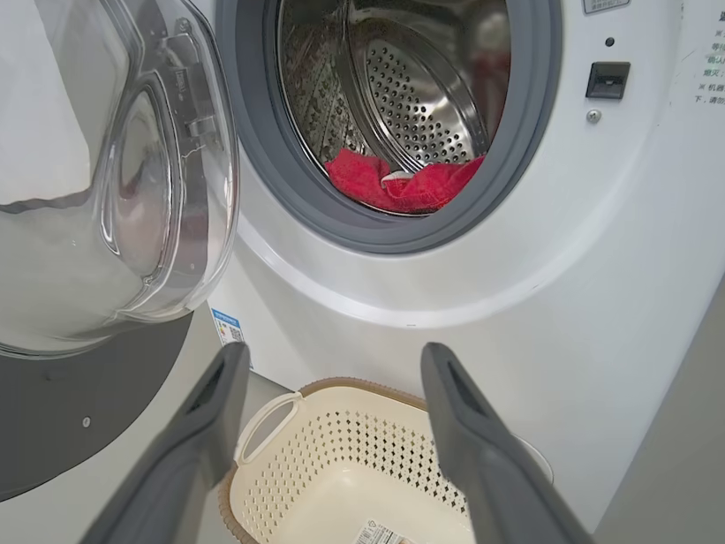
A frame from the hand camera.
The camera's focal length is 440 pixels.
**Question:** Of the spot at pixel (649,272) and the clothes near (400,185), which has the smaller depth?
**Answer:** The spot at pixel (649,272).

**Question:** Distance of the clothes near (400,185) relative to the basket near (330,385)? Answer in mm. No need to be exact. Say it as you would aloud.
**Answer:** Two hundred fifty-six millimetres.

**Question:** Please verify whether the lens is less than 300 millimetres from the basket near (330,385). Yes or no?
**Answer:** No.

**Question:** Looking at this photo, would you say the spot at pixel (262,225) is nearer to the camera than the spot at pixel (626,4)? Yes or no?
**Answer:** No.

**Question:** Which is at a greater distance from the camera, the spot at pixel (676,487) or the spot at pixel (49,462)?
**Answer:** The spot at pixel (676,487).

